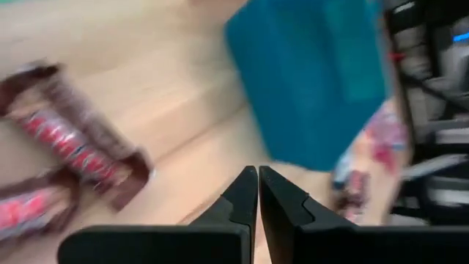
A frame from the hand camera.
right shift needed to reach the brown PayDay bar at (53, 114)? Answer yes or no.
No.
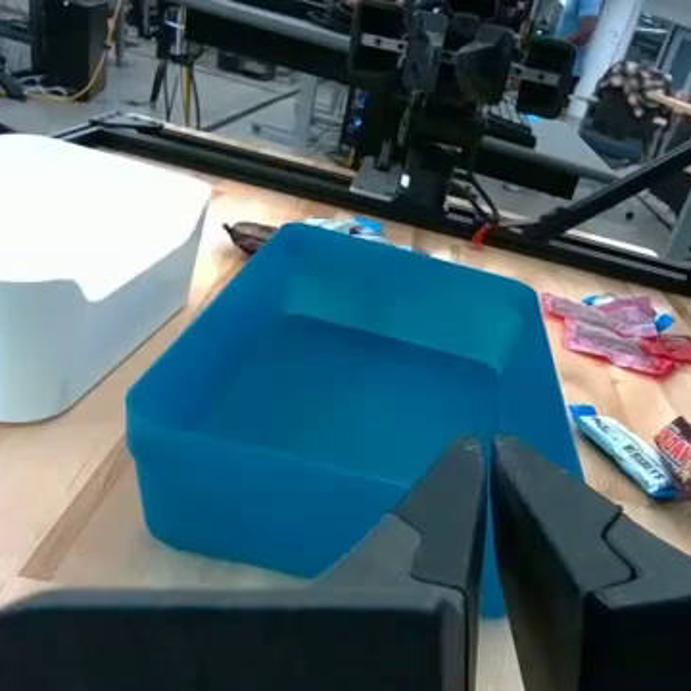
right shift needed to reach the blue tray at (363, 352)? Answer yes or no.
No.
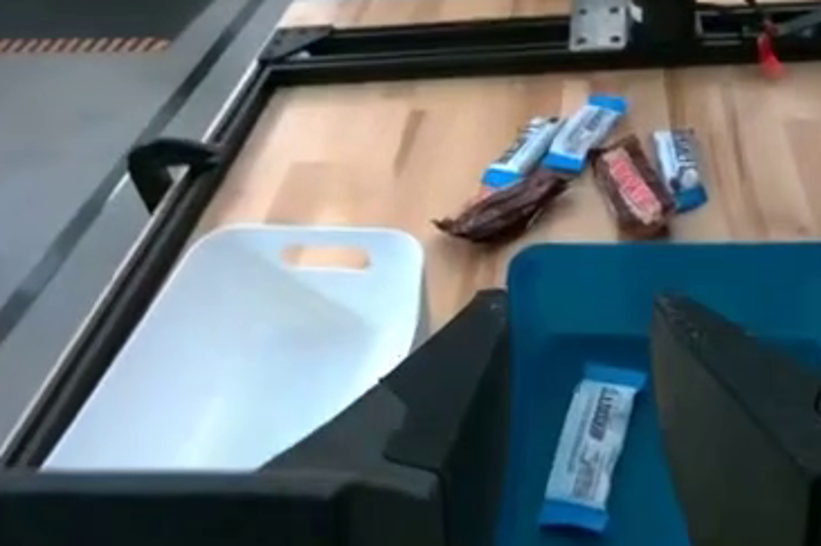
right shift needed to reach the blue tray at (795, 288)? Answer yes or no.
Yes.
